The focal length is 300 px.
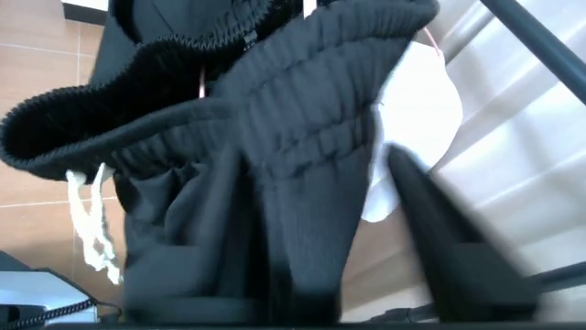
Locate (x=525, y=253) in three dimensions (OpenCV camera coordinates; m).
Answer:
(0.433, 0.159, 0.536)

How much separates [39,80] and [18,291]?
39.87 inches

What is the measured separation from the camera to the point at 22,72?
128.0 cm

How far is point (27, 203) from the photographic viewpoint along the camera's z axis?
3.399ft

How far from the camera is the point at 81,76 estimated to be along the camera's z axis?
1403mm

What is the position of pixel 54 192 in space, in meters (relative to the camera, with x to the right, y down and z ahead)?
(-0.880, 0.094, 1.095)

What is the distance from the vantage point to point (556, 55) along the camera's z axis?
358mm

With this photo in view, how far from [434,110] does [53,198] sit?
1.28m

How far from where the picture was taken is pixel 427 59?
527mm

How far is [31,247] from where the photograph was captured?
976mm

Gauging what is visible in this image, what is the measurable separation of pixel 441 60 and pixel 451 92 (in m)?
0.07

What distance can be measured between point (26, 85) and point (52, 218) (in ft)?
2.11

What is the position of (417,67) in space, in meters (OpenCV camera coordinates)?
(0.234, -0.183, 0.540)

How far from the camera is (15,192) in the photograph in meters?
1.04

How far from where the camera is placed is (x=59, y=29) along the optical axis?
1501 mm

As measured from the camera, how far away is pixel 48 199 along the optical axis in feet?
3.52
